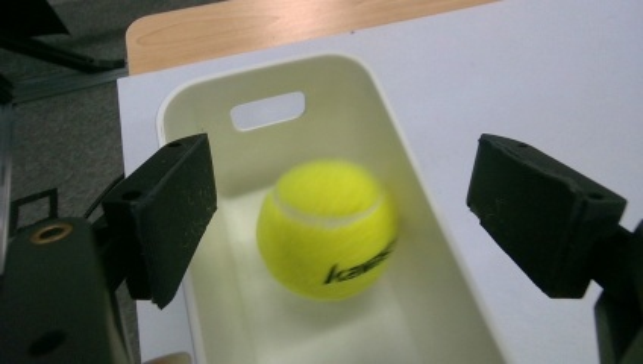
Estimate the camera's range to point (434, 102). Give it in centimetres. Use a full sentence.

The z-distance from the camera to point (434, 102) is 26.4 centimetres.

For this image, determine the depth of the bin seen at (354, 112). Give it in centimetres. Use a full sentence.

The distance from the camera to the bin seen at (354, 112) is 17.2 centimetres.

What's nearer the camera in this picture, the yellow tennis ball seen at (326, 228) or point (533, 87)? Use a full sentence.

Of the yellow tennis ball seen at (326, 228) and point (533, 87), the shallower in depth is the yellow tennis ball seen at (326, 228).

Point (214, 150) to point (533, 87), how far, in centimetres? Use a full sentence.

The estimated distance from point (533, 87) to point (214, 150) is 26.0 centimetres.

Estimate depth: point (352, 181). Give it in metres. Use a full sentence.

Along the camera's viewing axis, point (352, 181) is 0.158 metres out.

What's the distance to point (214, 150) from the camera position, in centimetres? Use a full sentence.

Point (214, 150) appears at a camera distance of 18.8 centimetres.

